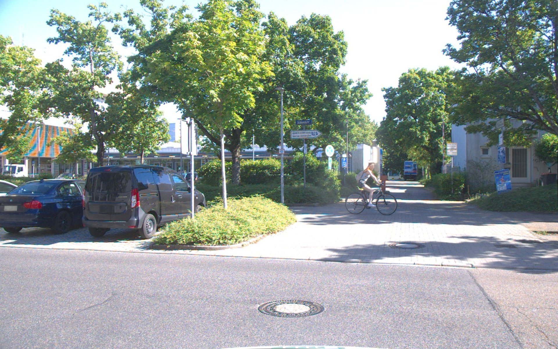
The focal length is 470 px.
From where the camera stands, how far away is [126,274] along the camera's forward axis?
7.69m

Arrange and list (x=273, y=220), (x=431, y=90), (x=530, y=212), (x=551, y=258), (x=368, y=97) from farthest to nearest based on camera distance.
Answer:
(x=431, y=90) > (x=368, y=97) > (x=530, y=212) > (x=273, y=220) > (x=551, y=258)

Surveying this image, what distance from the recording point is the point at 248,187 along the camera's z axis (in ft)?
65.9

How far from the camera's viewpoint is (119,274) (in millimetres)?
7693

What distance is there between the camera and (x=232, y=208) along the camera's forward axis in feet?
40.5

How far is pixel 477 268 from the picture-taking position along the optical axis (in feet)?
26.9

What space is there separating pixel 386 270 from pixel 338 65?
12285 millimetres

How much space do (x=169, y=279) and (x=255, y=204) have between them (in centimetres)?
629

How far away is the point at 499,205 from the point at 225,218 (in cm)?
1103

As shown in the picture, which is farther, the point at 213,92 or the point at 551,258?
the point at 213,92

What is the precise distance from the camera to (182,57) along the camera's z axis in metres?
11.9

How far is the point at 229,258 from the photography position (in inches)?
368

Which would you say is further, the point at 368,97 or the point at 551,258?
the point at 368,97

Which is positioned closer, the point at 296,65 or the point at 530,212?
the point at 530,212

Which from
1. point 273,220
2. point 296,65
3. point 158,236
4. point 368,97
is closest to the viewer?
point 158,236

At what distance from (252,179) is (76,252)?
13477 mm

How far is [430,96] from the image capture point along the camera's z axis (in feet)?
156

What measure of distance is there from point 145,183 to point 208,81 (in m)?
2.92

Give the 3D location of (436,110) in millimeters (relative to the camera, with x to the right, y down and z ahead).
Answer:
(15240, -5768, 46900)

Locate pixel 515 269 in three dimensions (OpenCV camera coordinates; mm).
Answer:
(3978, 1604, 8053)

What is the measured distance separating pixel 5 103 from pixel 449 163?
31556 mm

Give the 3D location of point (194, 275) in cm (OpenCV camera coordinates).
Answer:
(-141, 158, 746)

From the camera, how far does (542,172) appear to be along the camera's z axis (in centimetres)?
2668
